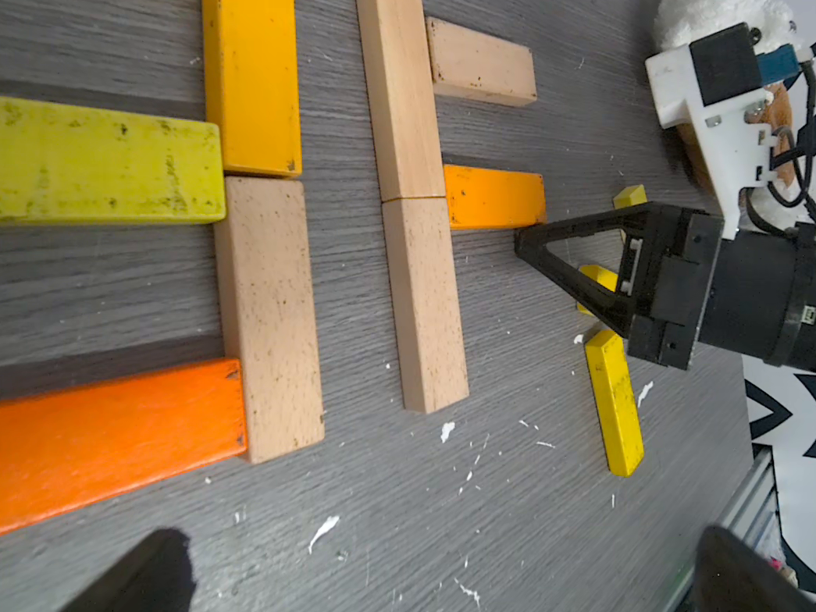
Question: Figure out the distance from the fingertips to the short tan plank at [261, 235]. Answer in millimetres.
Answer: ~118 mm

